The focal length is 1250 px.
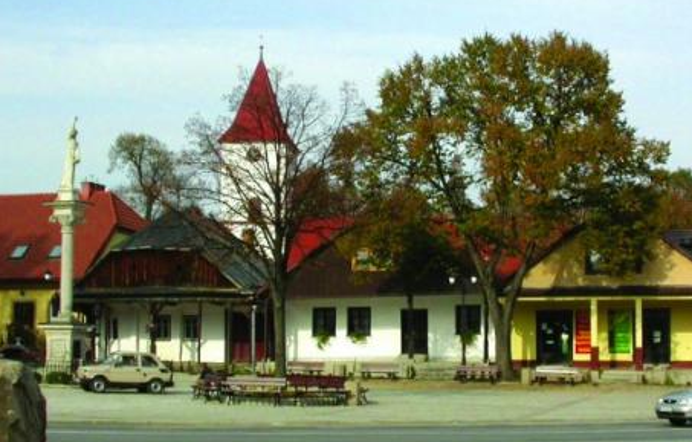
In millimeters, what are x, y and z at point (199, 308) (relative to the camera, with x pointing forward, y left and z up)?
(63637, 7462, -4431)

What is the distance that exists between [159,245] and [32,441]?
172 ft

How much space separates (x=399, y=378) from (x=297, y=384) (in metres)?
17.7

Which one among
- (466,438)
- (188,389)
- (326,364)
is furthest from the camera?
(326,364)

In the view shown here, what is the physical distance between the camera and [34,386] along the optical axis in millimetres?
12506

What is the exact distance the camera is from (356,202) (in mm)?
55305

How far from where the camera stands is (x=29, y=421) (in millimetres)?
12258

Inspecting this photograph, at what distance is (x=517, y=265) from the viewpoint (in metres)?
63.3

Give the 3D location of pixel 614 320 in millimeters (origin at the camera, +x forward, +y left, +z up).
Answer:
(59730, -12836, -4741)

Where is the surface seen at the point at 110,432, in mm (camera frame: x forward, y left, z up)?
(28737, 5416, -4853)

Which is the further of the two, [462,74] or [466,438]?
[462,74]

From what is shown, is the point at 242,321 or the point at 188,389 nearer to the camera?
the point at 188,389

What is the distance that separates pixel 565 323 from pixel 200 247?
708 inches

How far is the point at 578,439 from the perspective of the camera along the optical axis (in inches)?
1051

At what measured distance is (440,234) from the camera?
5526 cm

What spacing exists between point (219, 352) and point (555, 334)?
17.4 m

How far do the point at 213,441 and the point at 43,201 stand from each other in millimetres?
53763

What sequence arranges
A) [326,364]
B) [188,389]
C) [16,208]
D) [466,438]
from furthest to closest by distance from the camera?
[16,208], [326,364], [188,389], [466,438]

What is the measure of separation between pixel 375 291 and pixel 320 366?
5.09m

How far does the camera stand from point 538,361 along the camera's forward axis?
60.9 meters

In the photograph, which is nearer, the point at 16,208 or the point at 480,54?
the point at 480,54

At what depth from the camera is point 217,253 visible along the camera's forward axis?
208 ft

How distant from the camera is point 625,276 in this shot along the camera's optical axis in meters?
55.8
